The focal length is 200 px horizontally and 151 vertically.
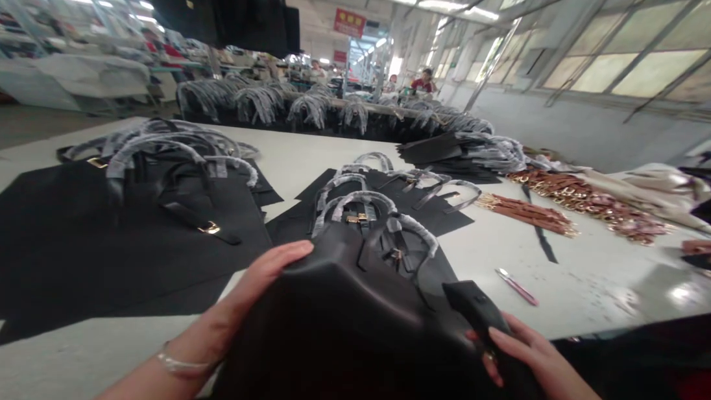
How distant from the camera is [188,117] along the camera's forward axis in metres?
1.272

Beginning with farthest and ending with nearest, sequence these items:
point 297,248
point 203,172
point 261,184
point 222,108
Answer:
point 222,108, point 261,184, point 203,172, point 297,248

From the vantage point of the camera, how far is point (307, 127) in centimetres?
131.7

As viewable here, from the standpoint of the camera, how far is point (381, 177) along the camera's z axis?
76.3cm

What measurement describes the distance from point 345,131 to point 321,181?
949mm

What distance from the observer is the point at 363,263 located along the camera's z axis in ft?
0.935

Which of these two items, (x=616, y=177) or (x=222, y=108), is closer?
(x=616, y=177)

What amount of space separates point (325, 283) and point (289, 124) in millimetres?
1356

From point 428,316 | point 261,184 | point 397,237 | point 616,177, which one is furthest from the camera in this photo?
point 616,177

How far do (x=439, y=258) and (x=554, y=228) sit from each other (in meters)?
0.492

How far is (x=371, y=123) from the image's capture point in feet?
6.004

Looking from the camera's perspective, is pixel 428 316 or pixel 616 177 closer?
pixel 428 316

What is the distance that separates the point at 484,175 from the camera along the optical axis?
37.61 inches

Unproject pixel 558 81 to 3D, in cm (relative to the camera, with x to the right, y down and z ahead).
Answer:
(302.8, -236.7, 263.9)

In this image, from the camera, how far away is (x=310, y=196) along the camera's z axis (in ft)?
2.216

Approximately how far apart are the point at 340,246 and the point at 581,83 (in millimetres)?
4356

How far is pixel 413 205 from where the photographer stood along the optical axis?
2.177 feet

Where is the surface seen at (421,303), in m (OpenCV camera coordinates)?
(0.105, 0.216, 0.323)

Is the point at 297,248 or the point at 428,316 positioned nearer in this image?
the point at 297,248

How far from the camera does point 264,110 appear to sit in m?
1.236

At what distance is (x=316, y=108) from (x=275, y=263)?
1.351 metres

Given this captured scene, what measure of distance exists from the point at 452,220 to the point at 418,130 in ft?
4.927

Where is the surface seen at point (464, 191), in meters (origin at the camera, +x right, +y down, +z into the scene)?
(0.445, -0.048, 0.786)
